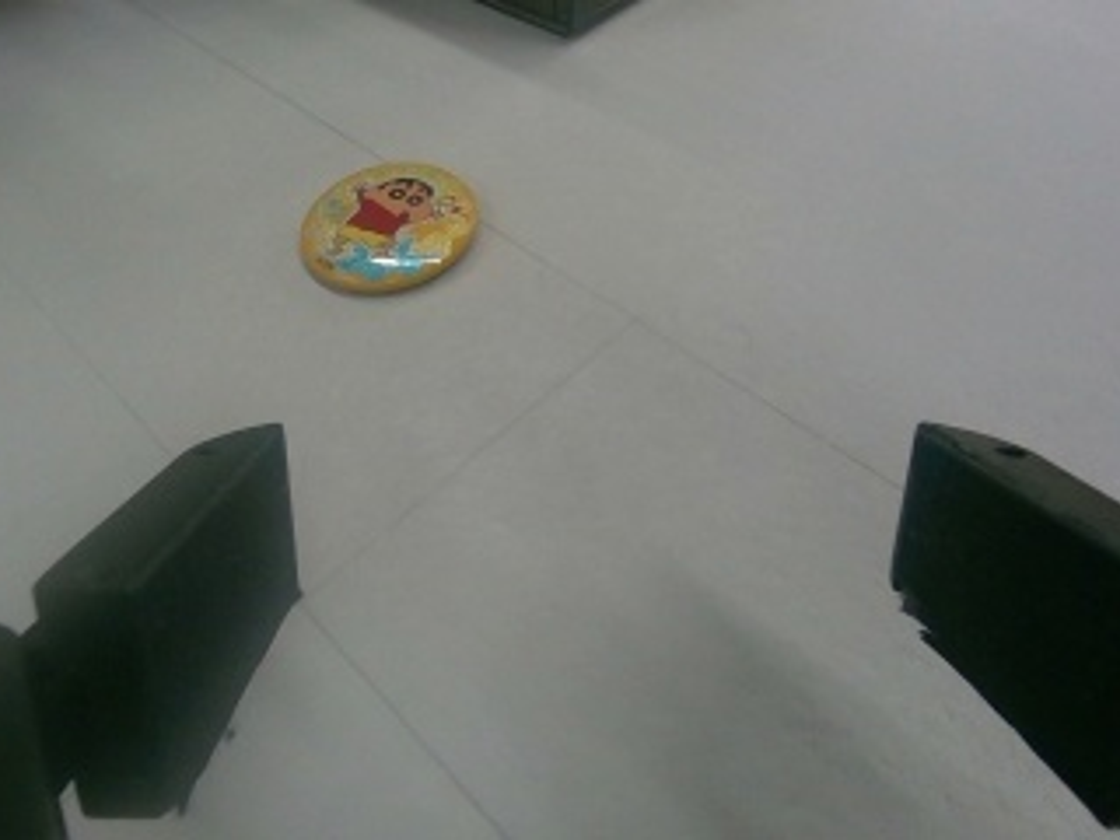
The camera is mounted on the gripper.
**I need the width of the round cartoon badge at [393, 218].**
4.3cm

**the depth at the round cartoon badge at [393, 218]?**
18.5cm

